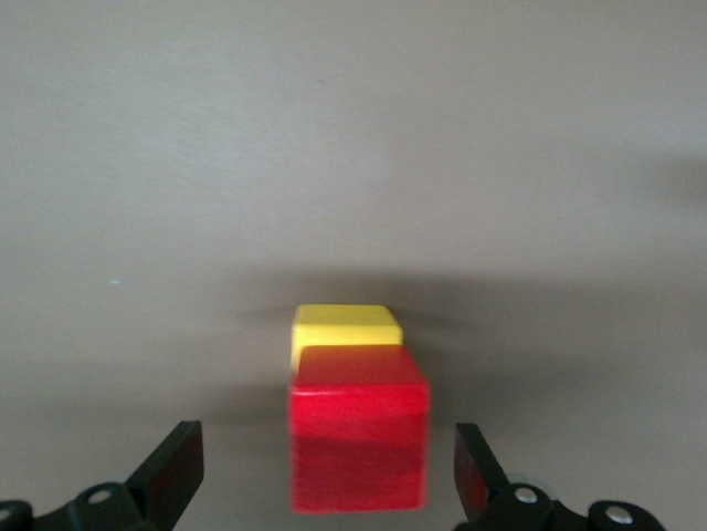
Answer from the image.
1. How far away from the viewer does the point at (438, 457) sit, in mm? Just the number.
260
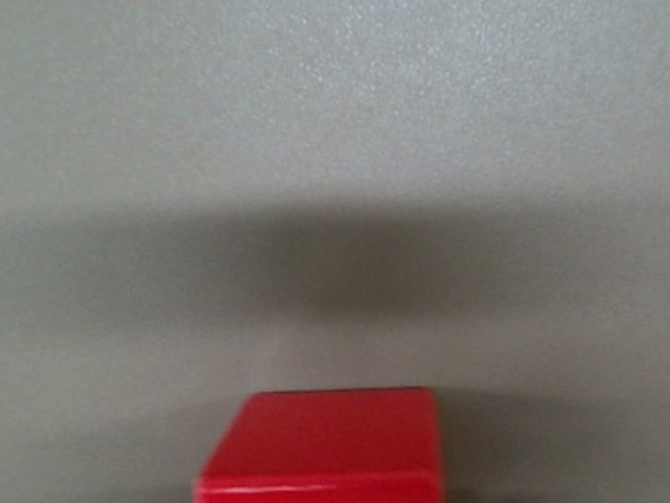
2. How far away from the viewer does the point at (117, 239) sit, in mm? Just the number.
179
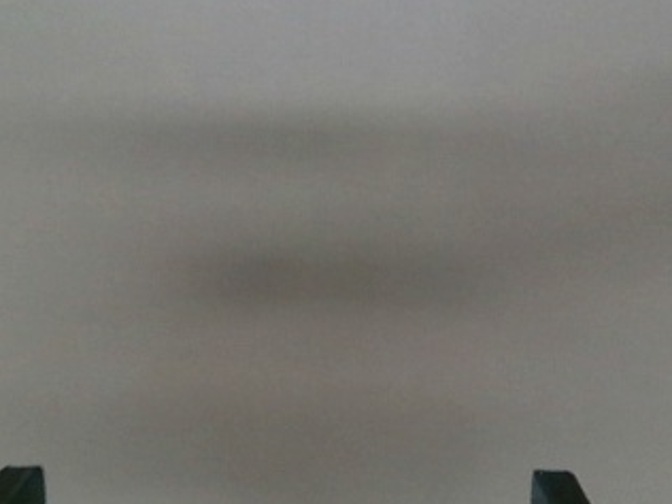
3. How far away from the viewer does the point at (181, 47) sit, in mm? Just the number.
504
